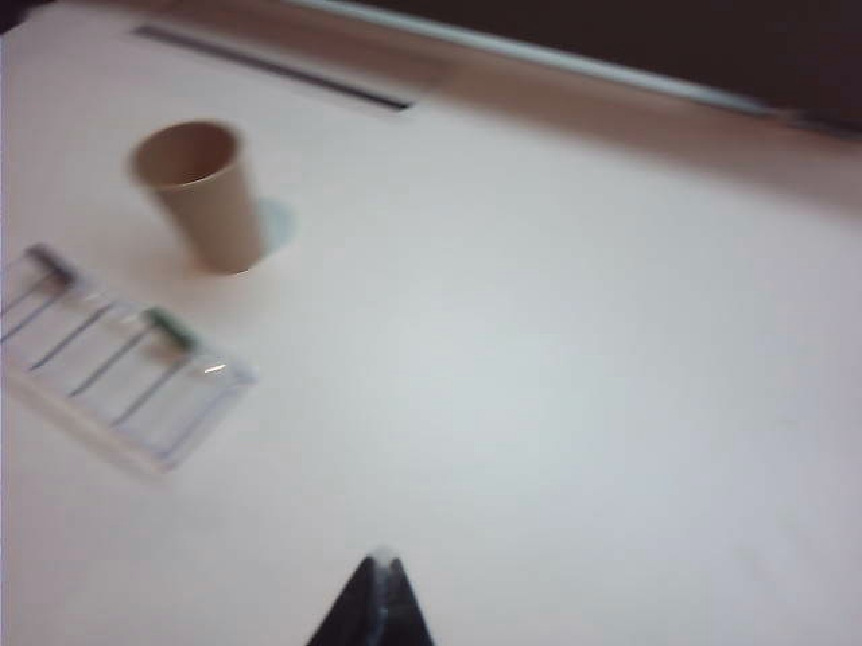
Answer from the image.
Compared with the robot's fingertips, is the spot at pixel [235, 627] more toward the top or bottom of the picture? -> bottom
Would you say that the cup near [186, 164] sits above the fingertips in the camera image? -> yes
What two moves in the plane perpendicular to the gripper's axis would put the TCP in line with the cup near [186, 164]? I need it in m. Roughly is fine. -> 0.18 m to the left / 0.05 m down
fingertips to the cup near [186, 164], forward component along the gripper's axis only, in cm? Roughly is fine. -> roughly 37 cm
